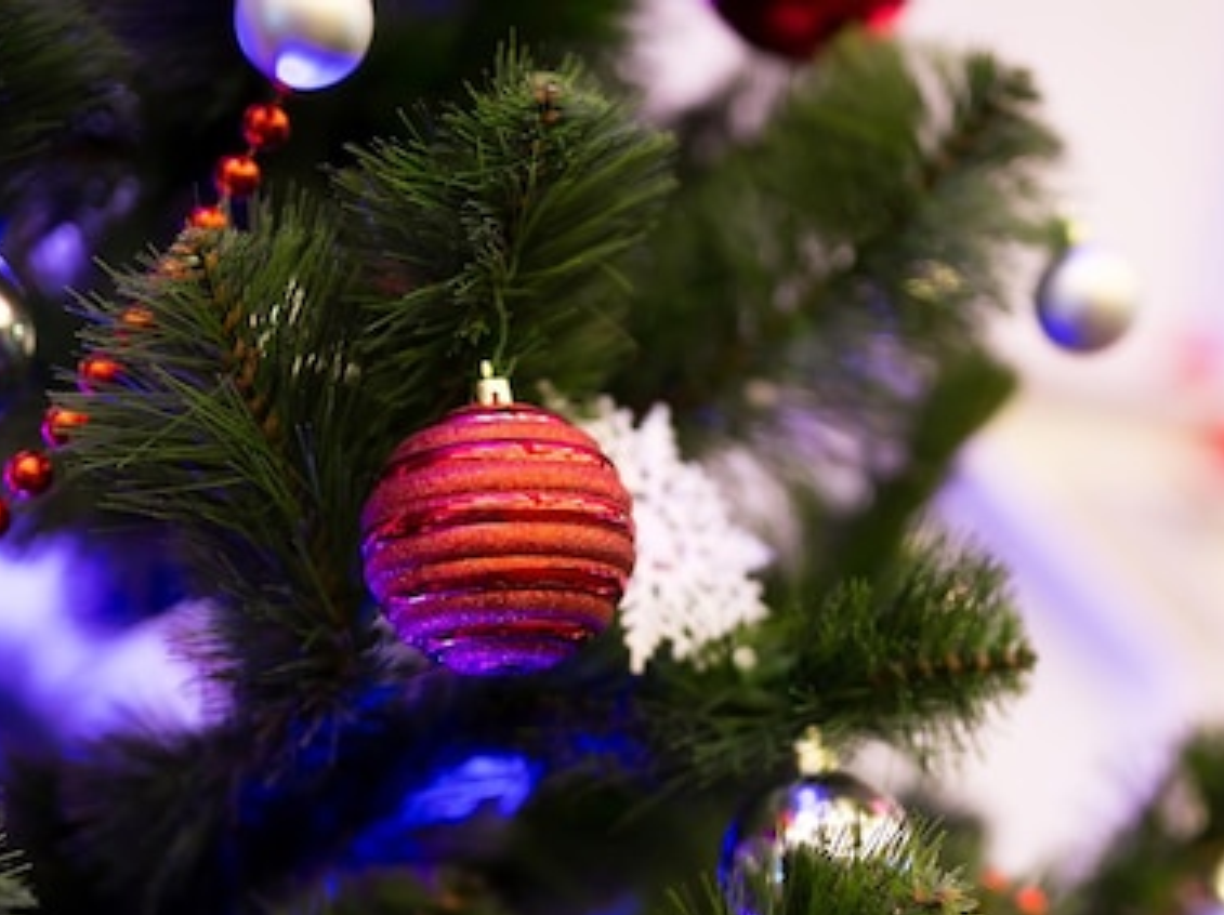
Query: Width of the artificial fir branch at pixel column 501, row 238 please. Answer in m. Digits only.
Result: 0.094
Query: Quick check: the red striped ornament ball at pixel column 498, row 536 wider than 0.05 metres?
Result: Yes.
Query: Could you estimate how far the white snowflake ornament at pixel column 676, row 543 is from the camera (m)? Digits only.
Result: 0.935
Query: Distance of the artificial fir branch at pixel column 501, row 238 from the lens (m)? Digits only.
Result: 0.810
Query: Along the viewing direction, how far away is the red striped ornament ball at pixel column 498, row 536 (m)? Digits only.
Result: 0.785
